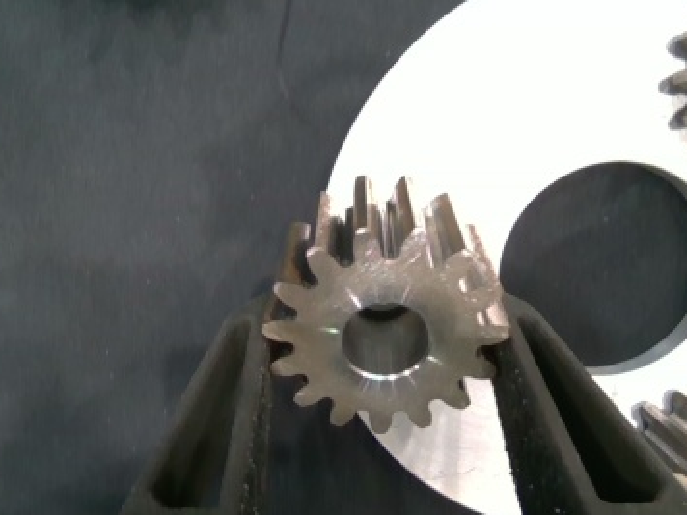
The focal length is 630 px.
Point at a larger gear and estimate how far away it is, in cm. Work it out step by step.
Location: (398, 313)
Edges: (353, 417), (428, 204)
Apparent size = √((428 - 353)² + (417 - 204)²) = 226 px
True size ≈ 4.3 cm
Depth = focal length × true size / apparent size = 630 × 4.3 / 226 = 12.0 cm
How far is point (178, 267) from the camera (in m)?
0.162
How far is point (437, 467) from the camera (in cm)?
16.3
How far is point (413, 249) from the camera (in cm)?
10.0
